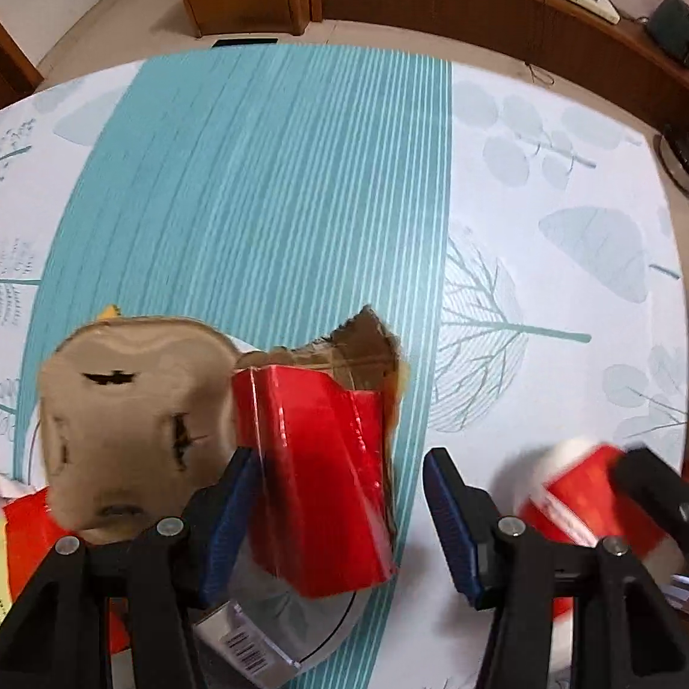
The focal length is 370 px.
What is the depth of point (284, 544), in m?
0.11
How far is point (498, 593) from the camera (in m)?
0.06
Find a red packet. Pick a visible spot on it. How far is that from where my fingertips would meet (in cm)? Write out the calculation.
Where the fingertips would meet: pixel (343, 454), depth ≈ 13.1 cm
Red packet: pixel (317, 526), depth ≈ 10.3 cm
Forward = object depth - fingertip depth = 10.3 - 13.1 = -2.8 cm
Right of the fingertips ≈ -0.8 cm
Down from the fingertips ≈ 1.6 cm
Straight-line distance = sqrt(forward^2 + right^2 + down^2) = sqrt((-2.8)^2 + (-0.8)^2 + 1.6^2) = 3.3 cm
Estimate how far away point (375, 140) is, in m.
0.18
